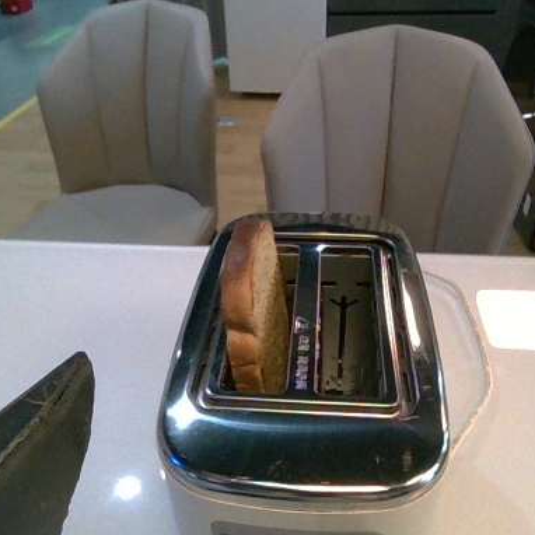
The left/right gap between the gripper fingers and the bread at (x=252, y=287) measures 2.2 cm to the left.
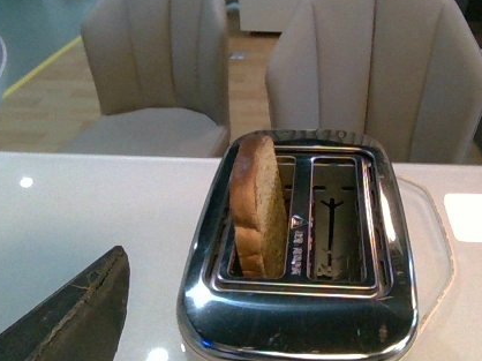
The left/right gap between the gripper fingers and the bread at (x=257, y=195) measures 2.4 cm to the left.
